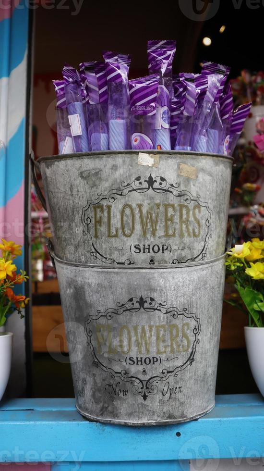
Tell me the distance from the viewpoint to the purple foil wrapper near (164, 88).
A: 39 cm
B: 75 cm
B: 75 cm
At what distance from the camera does the lower metal bucket near (143, 340) appear?
A: 74 cm
B: 357 cm
C: 162 cm
A: 74 cm
Which one is deeper in the image, the bucket rim near (133, 152) or the spot at pixel (6, 45)?
A: the spot at pixel (6, 45)
B: the bucket rim near (133, 152)
A: the spot at pixel (6, 45)
The upper metal bucket near (138, 206) is how far from the camera?
A: 74 cm
B: 38 cm
A: 74 cm
